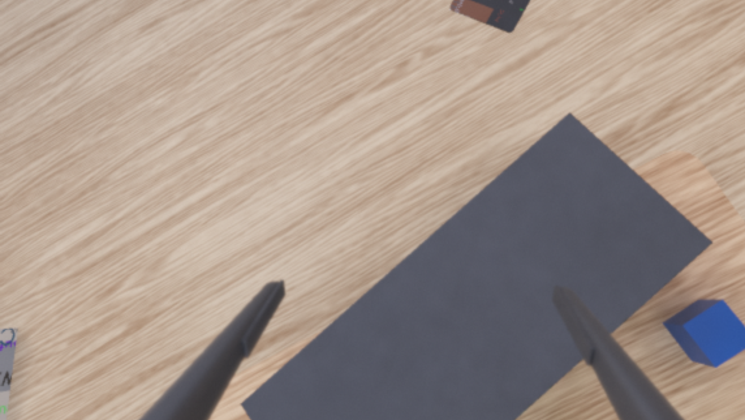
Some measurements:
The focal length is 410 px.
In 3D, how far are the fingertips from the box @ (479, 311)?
About 4.6 inches.
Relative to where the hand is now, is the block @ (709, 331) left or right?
Right.
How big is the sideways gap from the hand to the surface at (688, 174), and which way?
Right: 6.9 inches.
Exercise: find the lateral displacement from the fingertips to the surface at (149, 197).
Left: 8.5 inches.
